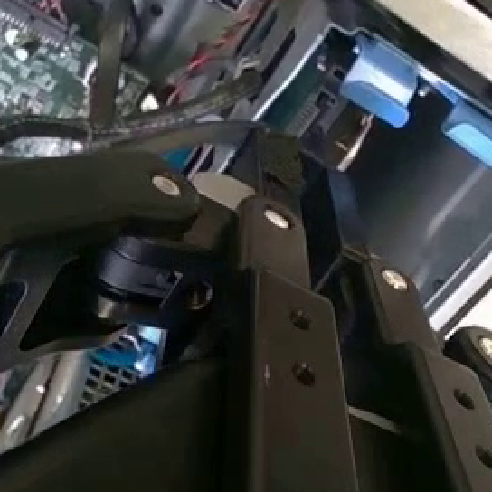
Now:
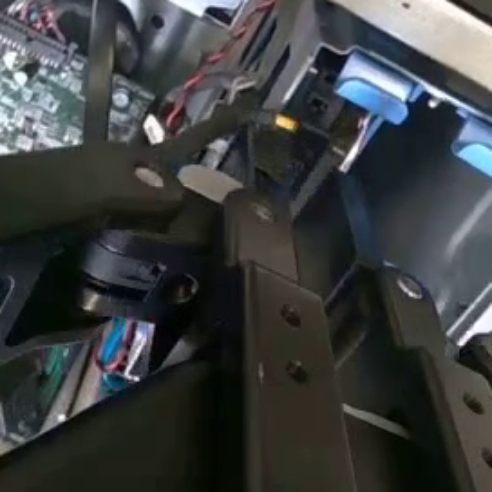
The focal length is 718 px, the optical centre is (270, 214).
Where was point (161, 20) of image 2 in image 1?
[160, 9]
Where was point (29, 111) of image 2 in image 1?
[26, 88]
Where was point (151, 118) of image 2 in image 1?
[149, 99]
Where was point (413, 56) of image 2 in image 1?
[414, 41]
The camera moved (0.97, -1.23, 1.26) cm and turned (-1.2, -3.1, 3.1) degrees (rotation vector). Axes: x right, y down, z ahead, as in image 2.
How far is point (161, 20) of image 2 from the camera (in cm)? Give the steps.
In image 1: (160, 9)
Lens distortion: small
With the camera's turn undone = (160, 9) rotated by (1.2, 3.1, -3.1) degrees = (188, -1)
Parallax in x = 188 - 161 = 27 px
Pixels from centre = 188 - 270 = -82 px
Depth = (focal length * move right - pixels from centre * move ahead) / parallax = (718 * 0.97 - (-82) * 1.26) / 27 = (696.46 - (-103.32)) / 27 = 799.78 / 27 = 29.6 cm
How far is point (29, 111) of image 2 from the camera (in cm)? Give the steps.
In image 1: (26, 88)
Lens distortion: small
With the camera's turn undone = (26, 88) rotated by (1.2, 3.1, -3.1) degrees = (61, 87)
Parallax in x = 61 - 29 = 32 px
Pixels from centre = 61 - 270 = -209 px
Depth = (focal length * move right - pixels from centre * move ahead) / parallax = (718 * 0.97 - (-209) * 1.26) / 32 = (696.46 - (-263.34)) / 32 = 959.8 / 32 = 30.0 cm
